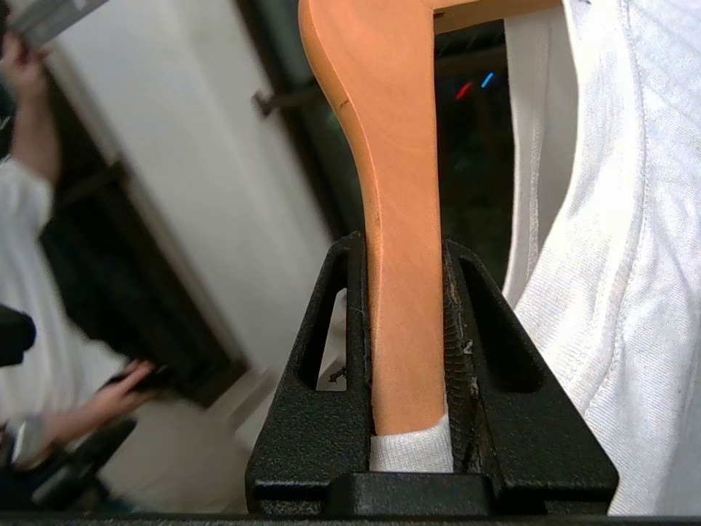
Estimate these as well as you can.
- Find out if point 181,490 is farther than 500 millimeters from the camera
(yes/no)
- yes
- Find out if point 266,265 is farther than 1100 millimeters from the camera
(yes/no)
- yes
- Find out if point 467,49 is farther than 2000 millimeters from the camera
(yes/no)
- no
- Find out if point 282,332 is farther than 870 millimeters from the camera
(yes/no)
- yes
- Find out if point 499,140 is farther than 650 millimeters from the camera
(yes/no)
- yes
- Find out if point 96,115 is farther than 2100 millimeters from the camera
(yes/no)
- no
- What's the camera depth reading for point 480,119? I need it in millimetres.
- 1022 millimeters
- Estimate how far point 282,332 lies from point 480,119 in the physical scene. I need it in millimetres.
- 1053 millimeters
